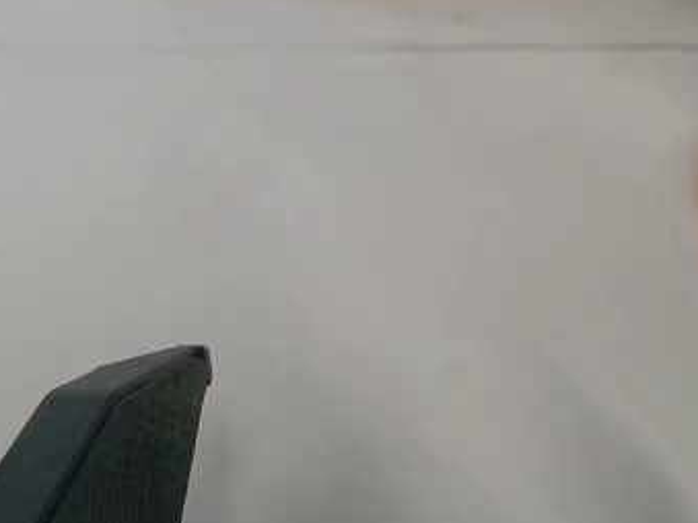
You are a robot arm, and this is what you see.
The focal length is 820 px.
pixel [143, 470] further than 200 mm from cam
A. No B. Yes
A. No
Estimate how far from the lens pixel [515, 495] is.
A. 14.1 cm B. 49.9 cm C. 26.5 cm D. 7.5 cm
A. 14.1 cm
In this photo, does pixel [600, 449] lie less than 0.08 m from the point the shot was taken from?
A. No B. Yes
A. No
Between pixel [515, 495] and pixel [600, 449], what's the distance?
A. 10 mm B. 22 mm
B. 22 mm
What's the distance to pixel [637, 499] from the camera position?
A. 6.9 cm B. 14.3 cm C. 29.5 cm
B. 14.3 cm
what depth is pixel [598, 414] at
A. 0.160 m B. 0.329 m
A. 0.160 m
